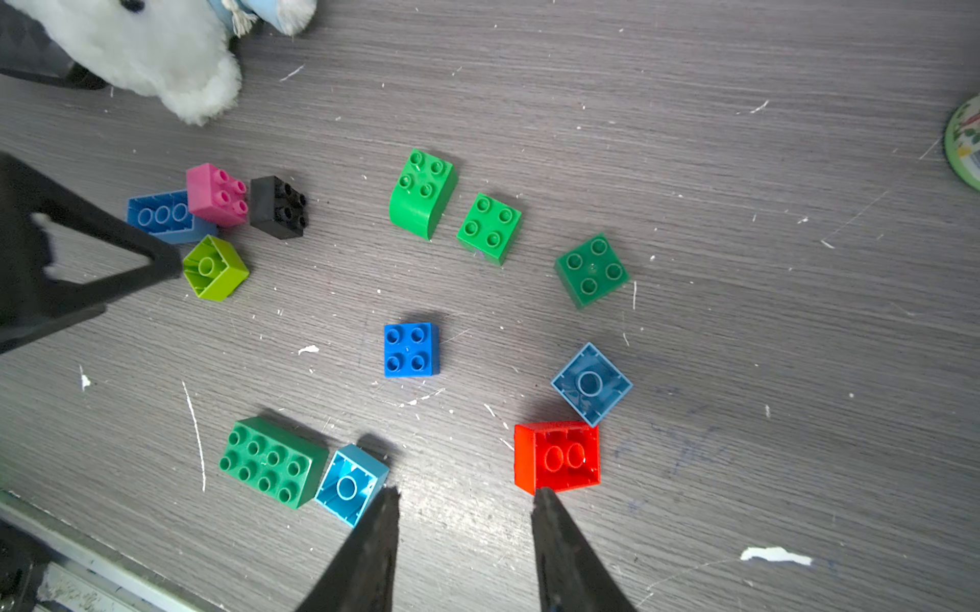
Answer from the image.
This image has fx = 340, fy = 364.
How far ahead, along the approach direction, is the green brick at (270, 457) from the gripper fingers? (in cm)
It's 9.7cm.
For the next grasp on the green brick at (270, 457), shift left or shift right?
Left!
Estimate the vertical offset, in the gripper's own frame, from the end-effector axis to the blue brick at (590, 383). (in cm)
Move the gripper 3.4cm down.
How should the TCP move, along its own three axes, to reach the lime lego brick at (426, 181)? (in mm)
Go 32mm left, 57mm up and 174mm forward.
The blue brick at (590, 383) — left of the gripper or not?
no
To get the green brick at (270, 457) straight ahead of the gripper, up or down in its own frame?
It's down in the gripper's frame.
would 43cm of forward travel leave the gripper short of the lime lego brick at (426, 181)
no
